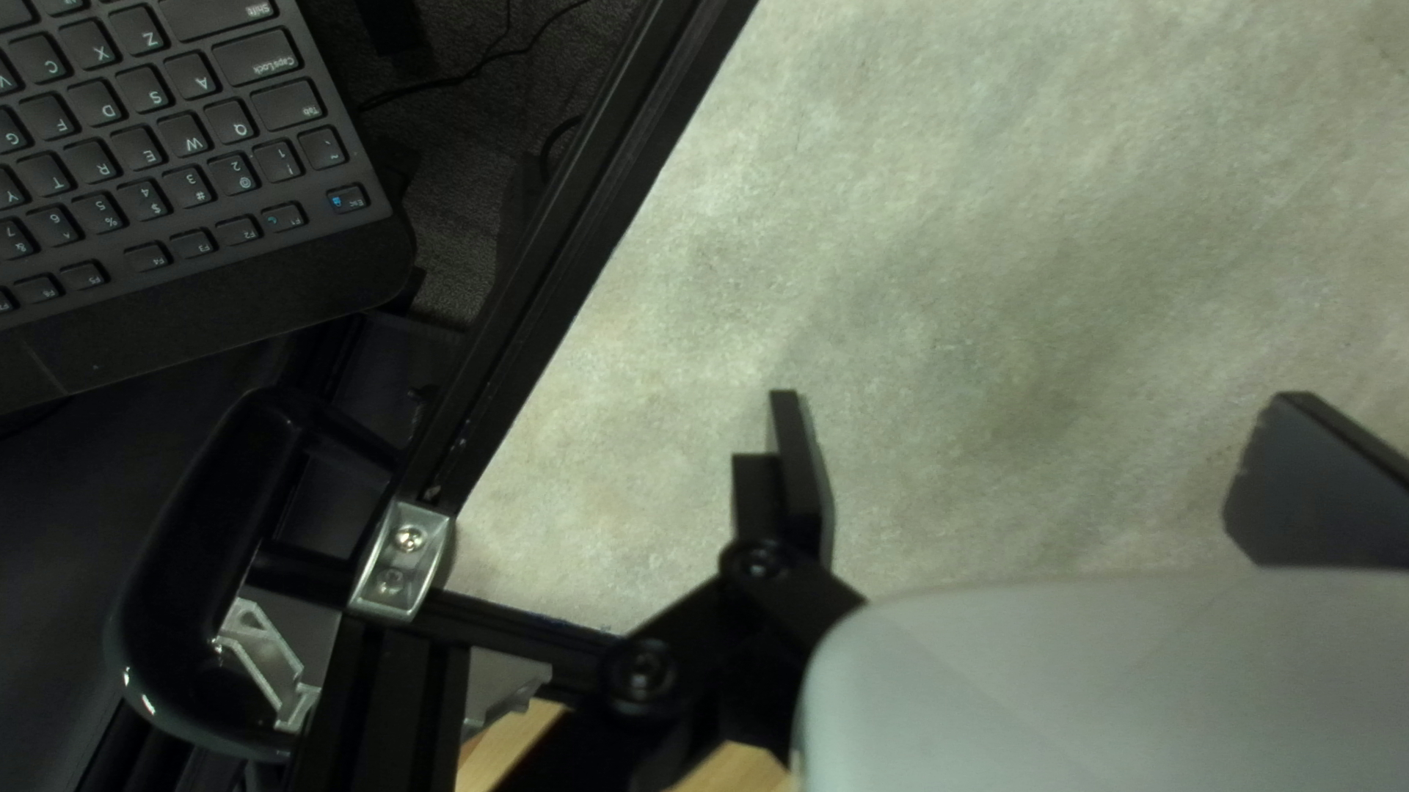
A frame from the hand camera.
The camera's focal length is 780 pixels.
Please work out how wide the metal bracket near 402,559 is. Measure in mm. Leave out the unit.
21

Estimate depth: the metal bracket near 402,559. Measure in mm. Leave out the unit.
239

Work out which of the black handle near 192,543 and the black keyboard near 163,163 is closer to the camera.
black handle

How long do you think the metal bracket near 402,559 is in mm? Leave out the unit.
34

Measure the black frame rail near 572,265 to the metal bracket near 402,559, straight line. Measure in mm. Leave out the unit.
108

